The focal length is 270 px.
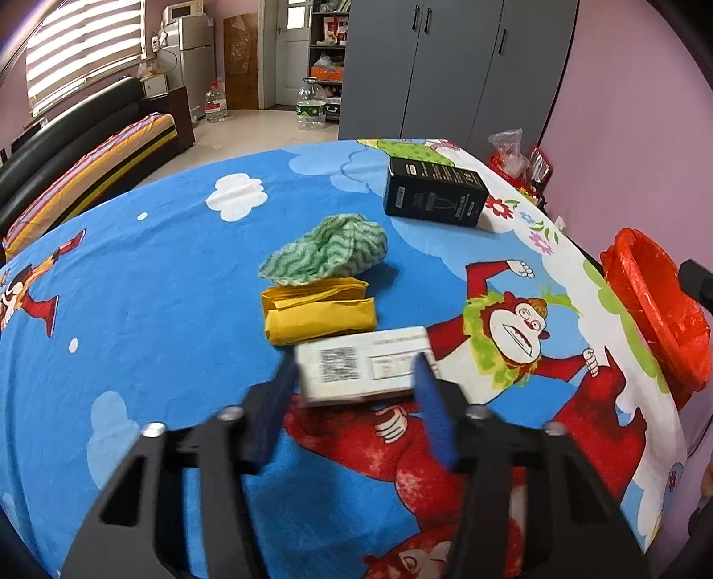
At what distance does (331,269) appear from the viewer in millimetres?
139

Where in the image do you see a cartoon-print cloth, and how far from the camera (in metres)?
(134, 290), 0.156 metres

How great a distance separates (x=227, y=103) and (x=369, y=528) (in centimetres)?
356.2

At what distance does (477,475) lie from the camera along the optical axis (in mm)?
51

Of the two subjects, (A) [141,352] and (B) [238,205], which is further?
(B) [238,205]

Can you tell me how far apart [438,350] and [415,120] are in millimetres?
1610

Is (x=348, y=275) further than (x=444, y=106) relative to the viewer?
No

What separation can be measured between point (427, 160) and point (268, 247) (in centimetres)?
23.8

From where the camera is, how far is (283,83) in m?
2.294

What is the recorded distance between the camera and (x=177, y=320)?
0.479ft

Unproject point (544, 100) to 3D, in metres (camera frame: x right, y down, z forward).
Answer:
(1.036, -1.049, 0.938)

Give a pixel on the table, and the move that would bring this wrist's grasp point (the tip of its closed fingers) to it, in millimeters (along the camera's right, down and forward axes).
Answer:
[156, 276], offset (-148, -47, 35)

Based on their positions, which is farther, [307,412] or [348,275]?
[348,275]

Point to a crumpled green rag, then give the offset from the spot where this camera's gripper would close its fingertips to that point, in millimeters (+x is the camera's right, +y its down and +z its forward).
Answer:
[330, 250], offset (-13, -58, 17)

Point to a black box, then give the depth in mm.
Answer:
[435,192], 202 mm

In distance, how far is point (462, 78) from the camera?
1046 mm

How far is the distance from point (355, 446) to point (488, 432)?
0.070m

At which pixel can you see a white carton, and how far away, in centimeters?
[366,365], 12.4 centimeters

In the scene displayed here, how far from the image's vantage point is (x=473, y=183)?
0.653 feet

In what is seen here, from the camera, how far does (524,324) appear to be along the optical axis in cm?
16.5

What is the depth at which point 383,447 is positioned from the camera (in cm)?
11.5

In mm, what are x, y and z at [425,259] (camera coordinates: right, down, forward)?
(51, -25, 195)

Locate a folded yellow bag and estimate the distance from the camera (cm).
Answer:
[319,314], 12.9 cm
